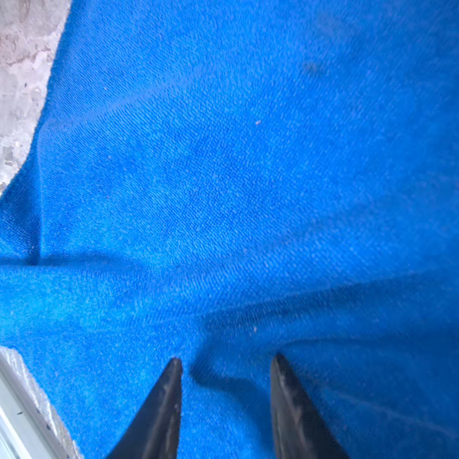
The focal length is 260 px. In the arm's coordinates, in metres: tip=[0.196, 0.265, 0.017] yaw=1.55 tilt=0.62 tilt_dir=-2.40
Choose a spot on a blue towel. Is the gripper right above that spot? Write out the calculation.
Blue towel: at (318, 180)
Going straight down, the gripper lands at: (231, 364)
Gap right in the picture ~ 0.032 m
Gap up in the picture ~ 0.064 m
Picture right, in the arm's axes = (cos(yaw), sin(yaw)) = (cos(1.55), sin(1.55)) = (0.021, 1.000)
Picture up, in the arm's axes = (-sin(yaw), cos(yaw)) = (-1.000, 0.021)
Move = gap right * picture right + gap up * picture up = 0.032 * (0.021, 1.000) + 0.064 * (-1.000, 0.021) = (-0.063, 0.033) m
Target = tip + move = (0.196, 0.265) + (-0.063, 0.033) = (0.133, 0.298) m
Length of the move = sqrt((-0.063)**2 + 0.033**2) = 0.071 m
Lined up (within 0.02 m)? 0.071 >= 0.02, so no
